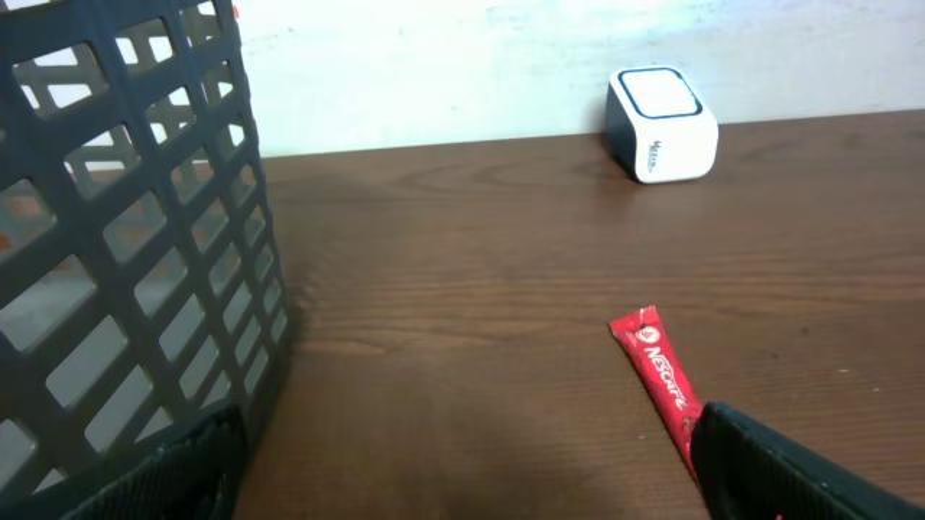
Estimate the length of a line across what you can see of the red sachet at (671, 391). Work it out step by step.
Actual size ≈ 2.3 cm
Edge pixels: (654, 401), (689, 383)
Size in the image = sqrt((689 - 654)^2 + (401 - 383)^2) = 39 px
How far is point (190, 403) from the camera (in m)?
0.189
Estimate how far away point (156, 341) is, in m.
0.164
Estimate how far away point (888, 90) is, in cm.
60.5
